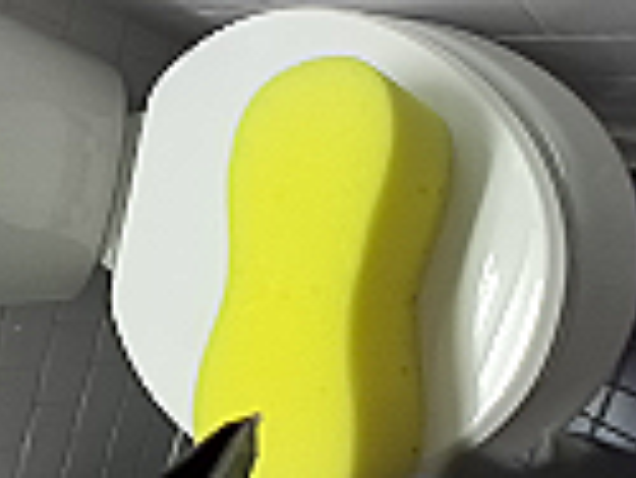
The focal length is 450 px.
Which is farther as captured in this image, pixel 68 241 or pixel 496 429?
pixel 68 241

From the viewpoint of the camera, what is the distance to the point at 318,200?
8.91 inches

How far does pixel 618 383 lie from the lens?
1.696 ft

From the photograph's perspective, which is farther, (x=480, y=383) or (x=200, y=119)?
(x=200, y=119)

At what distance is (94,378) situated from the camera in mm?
863

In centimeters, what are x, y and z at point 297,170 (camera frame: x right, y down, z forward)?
(-1.1, -3.7, 23.7)

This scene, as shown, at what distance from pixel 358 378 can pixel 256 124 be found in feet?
0.50

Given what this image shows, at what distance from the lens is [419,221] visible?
0.22 metres

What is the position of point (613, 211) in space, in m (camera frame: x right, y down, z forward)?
(0.152, -0.014, 0.226)

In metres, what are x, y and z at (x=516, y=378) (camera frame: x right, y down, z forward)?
(0.091, 0.064, 0.200)

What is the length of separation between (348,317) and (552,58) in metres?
0.30

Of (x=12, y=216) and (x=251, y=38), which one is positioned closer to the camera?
(x=251, y=38)

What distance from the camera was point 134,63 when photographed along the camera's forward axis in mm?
708

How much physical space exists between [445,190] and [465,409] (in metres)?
0.11

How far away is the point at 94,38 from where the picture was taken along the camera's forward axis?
26.10 inches

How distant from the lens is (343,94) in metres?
0.22

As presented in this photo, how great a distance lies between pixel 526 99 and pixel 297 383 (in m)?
0.19

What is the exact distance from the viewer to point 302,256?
0.750 ft

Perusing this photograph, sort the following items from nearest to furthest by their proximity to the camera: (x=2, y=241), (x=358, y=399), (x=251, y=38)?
(x=358, y=399) → (x=251, y=38) → (x=2, y=241)

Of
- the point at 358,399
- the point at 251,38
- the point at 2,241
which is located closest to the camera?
the point at 358,399

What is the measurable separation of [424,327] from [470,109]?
11.6 cm

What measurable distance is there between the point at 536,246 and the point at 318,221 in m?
0.10

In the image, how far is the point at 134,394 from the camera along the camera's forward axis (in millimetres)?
933
